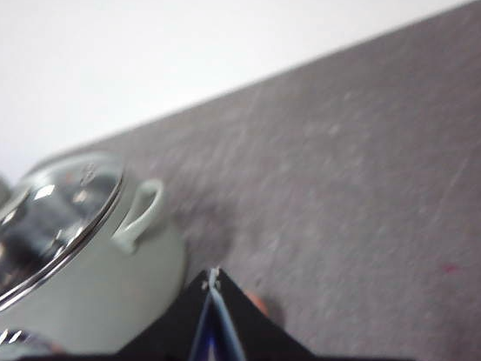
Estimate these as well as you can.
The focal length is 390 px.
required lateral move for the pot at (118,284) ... Left.
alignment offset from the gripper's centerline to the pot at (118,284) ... 7.8cm to the left and 10.9cm down.
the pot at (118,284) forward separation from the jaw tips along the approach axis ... 16.7cm.
